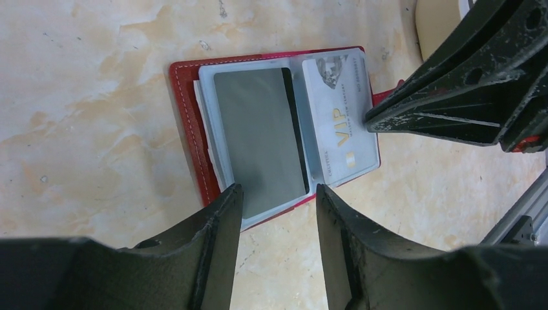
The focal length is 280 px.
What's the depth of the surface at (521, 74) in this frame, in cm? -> Close to 13.2 centimeters.
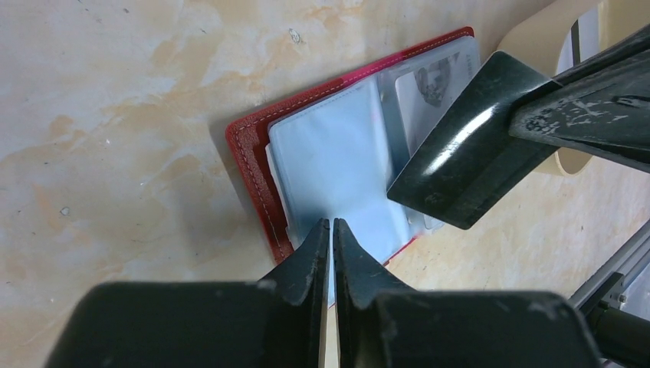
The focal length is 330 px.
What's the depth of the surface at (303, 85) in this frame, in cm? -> Close to 14.2 centimeters.
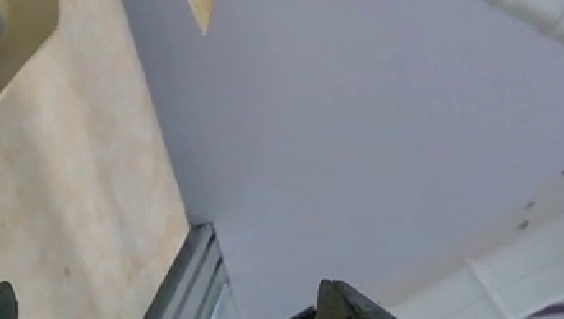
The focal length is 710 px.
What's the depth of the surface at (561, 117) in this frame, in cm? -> Close to 74.6 centimeters.
